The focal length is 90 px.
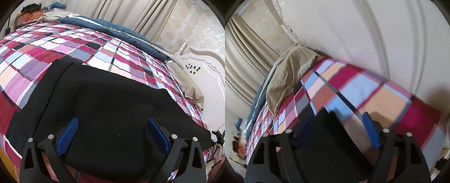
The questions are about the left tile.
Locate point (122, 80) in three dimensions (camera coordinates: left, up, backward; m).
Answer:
(-0.022, 0.029, -0.178)

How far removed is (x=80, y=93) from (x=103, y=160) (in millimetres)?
96

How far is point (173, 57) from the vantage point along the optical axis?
2.522 ft

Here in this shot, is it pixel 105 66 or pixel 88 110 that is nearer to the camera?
pixel 88 110

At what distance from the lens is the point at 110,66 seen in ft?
0.831

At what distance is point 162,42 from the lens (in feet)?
3.988

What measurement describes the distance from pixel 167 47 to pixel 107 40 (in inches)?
54.82

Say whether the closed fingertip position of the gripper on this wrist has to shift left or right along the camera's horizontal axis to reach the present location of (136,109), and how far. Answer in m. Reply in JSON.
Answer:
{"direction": "right", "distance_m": 0.046}

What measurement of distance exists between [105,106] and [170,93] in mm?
359

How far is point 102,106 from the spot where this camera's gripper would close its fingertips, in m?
0.023

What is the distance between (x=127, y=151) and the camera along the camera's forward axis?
0.099m

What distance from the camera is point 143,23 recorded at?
102.7 cm

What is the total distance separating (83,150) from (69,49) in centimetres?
27.6

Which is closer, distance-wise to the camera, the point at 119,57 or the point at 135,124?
the point at 135,124

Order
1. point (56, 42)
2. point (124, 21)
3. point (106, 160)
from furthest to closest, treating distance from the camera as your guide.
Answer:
point (124, 21) > point (56, 42) > point (106, 160)

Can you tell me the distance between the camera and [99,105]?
129mm

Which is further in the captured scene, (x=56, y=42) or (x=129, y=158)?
(x=56, y=42)

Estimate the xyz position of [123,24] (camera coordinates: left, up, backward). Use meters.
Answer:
(-0.197, 1.212, -1.132)

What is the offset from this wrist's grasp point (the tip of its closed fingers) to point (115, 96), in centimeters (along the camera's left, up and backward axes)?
(-0.5, 3.1, -1.7)

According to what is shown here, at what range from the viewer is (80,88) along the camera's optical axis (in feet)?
0.407

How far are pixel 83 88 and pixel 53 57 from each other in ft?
0.495

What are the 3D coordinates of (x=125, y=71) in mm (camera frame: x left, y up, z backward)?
(-45, 77, -279)

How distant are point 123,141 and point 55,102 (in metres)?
0.111

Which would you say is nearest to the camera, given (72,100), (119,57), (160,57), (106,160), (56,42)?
(106,160)

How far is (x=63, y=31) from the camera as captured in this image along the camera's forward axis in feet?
1.120

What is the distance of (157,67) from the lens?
544mm

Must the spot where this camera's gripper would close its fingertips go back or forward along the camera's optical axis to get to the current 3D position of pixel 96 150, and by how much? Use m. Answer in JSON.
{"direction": "back", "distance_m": 0.042}
